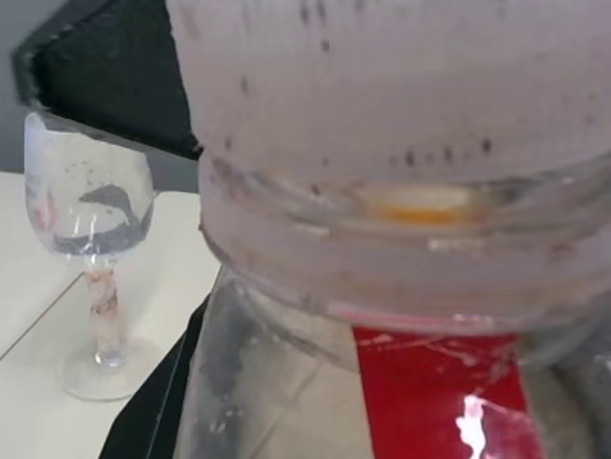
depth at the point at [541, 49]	6.4 centimetres
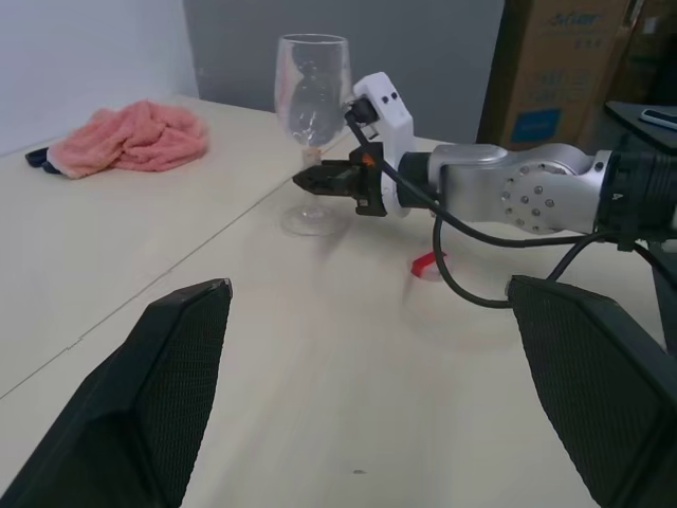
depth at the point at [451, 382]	26.6 centimetres
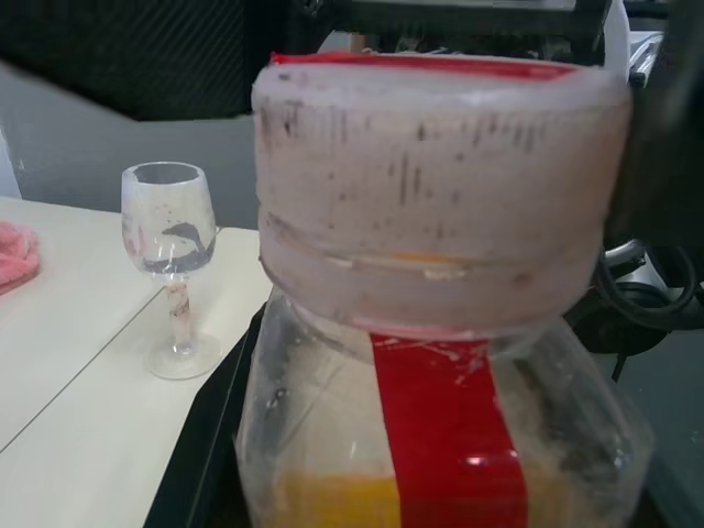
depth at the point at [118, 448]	30.2 centimetres
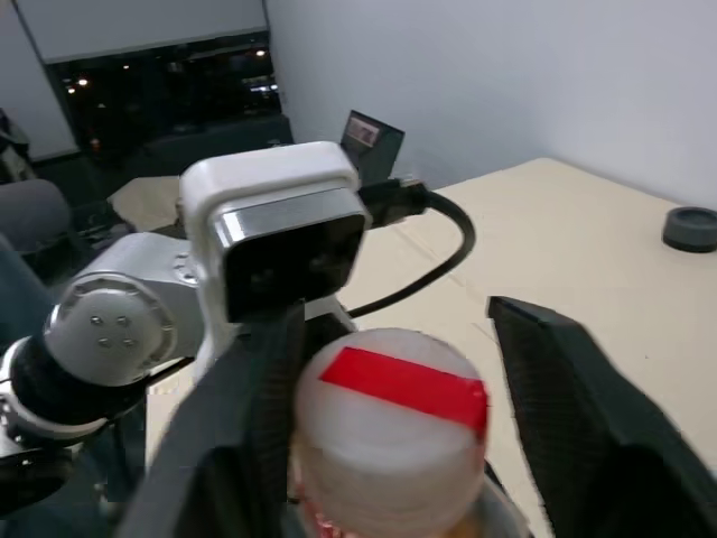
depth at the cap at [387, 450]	8.0 centimetres
